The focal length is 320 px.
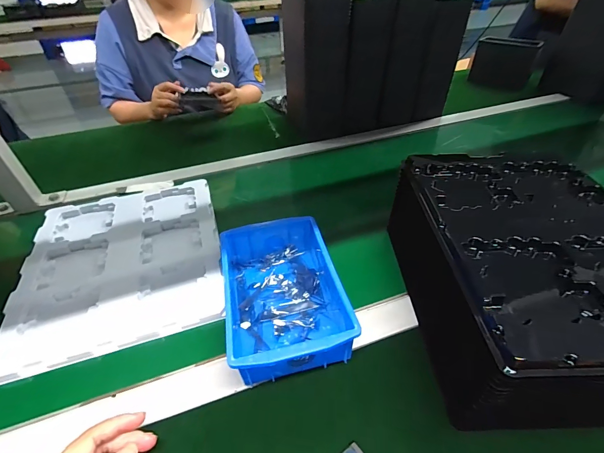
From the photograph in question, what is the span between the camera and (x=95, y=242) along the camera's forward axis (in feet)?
1.68

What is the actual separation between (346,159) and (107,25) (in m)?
0.76

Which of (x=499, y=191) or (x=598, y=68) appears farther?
(x=598, y=68)

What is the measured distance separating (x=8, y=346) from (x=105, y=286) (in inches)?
4.49

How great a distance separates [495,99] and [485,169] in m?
0.82

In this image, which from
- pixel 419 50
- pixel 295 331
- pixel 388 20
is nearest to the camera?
pixel 295 331

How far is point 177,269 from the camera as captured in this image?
0.47 meters

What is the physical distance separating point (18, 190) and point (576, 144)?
149.8 centimetres

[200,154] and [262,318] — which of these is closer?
[262,318]

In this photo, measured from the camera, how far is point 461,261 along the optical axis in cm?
29.3

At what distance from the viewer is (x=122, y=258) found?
0.48 metres

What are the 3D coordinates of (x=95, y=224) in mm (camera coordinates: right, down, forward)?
(-363, -3, 560)

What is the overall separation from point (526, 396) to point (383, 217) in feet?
0.96

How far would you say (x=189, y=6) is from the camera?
972 mm

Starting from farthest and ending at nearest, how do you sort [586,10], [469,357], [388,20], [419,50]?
[586,10] > [419,50] > [388,20] > [469,357]

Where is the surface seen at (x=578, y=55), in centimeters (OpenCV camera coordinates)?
(77.7, -47.9, 89.8)

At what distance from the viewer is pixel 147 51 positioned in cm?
91.8

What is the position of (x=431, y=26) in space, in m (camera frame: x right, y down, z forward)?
(0.287, -0.443, 0.709)

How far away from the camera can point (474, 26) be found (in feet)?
4.47

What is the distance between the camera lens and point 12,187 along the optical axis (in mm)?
569

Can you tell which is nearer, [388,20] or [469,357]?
[469,357]

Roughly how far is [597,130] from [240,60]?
113.9 cm

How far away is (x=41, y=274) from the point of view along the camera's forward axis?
1.522 feet
